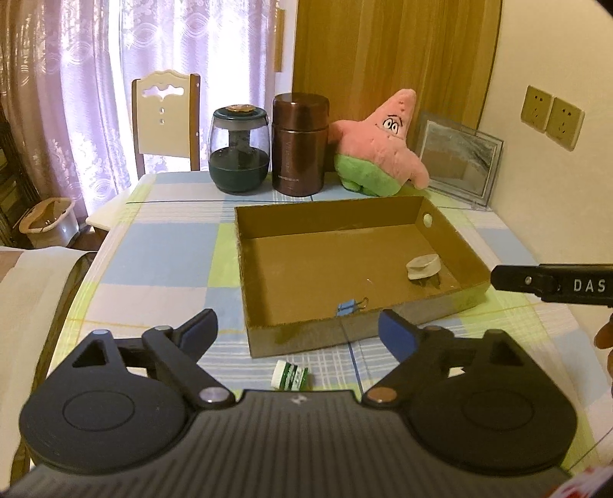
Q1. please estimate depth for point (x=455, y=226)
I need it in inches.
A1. 20.6in.

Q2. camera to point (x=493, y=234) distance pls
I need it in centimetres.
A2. 51.5cm.

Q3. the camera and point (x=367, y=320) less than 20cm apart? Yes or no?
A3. No.

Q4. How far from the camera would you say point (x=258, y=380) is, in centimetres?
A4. 28.0cm.

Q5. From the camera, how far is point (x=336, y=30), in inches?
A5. 17.8in.

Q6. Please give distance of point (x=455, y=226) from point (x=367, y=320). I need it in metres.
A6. 0.359m.

